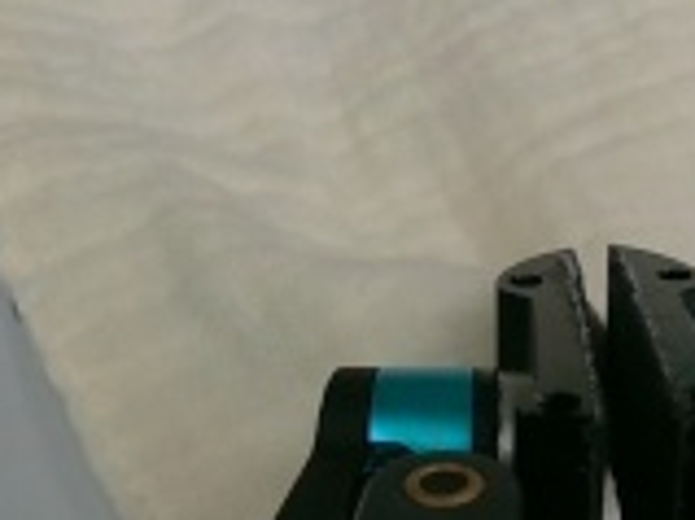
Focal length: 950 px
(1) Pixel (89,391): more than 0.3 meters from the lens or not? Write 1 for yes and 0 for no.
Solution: 0
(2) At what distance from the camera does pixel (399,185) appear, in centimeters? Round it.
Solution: 16 centimeters
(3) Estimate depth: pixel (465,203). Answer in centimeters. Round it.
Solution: 16 centimeters
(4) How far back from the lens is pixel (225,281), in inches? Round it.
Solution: 6 inches
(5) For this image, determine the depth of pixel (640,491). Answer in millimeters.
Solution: 85 millimeters
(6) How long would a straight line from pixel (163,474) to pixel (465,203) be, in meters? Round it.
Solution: 0.06 meters
